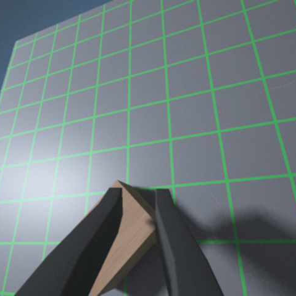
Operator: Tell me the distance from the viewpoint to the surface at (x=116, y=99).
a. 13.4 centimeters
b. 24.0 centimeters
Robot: b
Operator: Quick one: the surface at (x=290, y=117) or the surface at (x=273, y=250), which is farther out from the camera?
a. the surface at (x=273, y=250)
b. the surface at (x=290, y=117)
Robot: b
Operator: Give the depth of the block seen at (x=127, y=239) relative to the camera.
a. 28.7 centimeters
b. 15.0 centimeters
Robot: b
